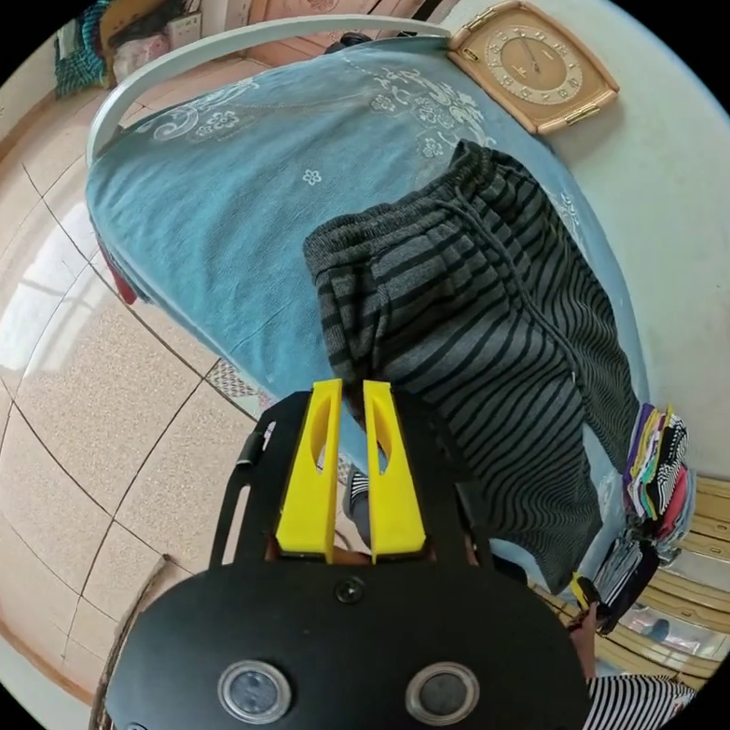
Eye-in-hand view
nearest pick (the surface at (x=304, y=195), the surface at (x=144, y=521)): surface at (x=304, y=195)
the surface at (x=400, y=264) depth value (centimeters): 29
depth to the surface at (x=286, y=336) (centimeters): 29
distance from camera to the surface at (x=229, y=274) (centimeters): 27
